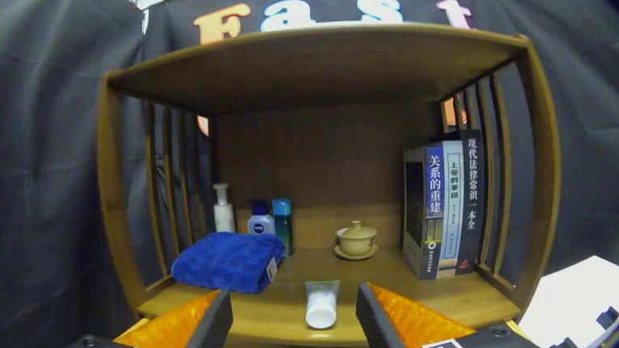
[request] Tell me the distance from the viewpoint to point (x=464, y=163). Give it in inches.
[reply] 17.1
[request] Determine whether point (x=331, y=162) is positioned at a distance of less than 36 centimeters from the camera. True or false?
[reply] false
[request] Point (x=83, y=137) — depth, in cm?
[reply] 73.1
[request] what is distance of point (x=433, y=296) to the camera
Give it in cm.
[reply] 39.2
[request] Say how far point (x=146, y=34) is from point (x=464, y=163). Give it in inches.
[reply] 66.2
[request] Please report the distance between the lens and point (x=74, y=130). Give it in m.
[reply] 0.686
